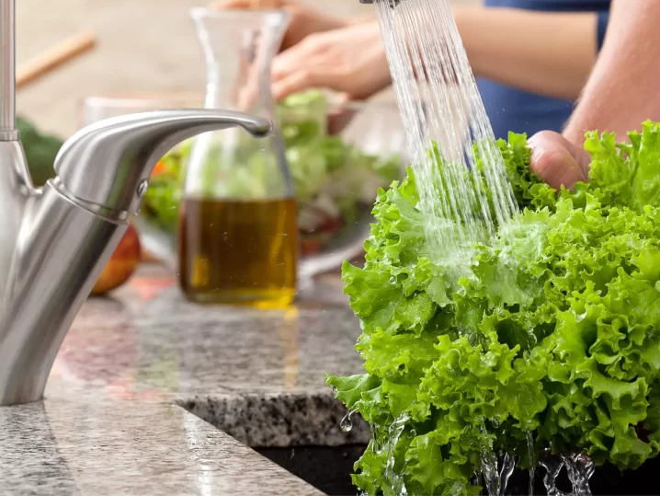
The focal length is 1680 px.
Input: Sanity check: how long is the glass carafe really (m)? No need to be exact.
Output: ~0.2 m
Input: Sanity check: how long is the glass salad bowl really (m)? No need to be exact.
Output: ~0.3 m
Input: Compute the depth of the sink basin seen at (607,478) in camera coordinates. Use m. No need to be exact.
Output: ~1.1 m
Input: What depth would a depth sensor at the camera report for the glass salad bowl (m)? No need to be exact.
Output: ~1.4 m
